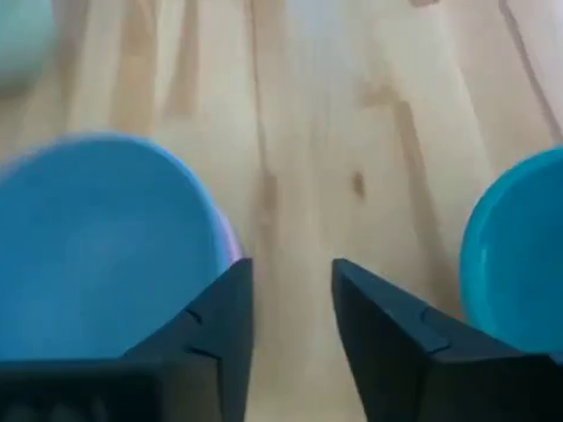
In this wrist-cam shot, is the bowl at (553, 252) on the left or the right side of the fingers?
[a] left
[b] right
b
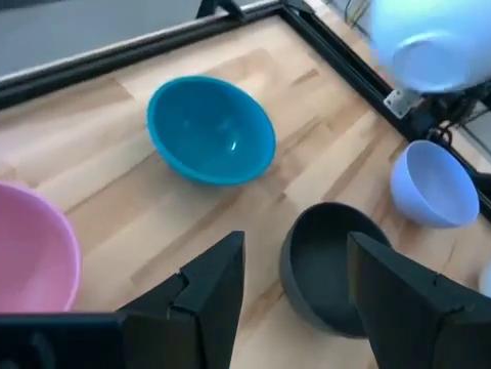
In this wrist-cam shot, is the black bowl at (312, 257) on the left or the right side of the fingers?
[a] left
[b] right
b
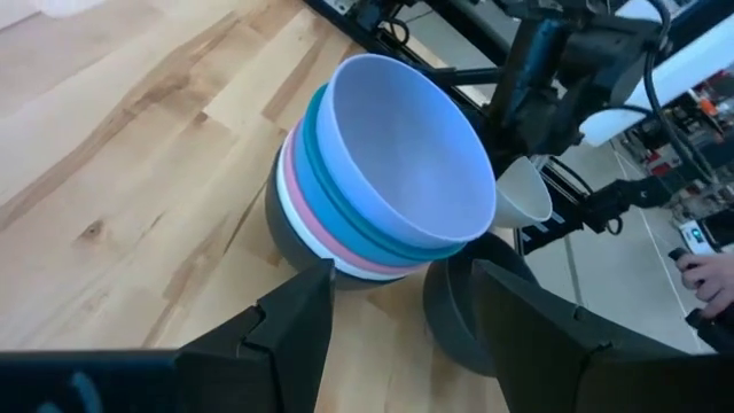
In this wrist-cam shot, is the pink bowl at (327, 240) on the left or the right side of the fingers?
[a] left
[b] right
a
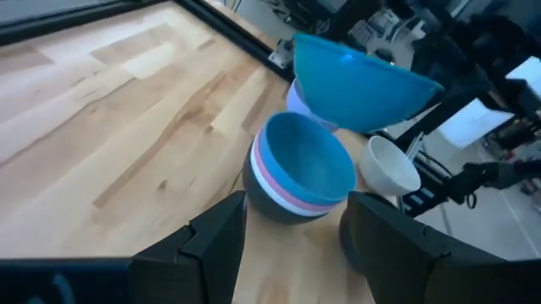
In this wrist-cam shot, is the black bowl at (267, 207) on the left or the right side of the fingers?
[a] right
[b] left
b
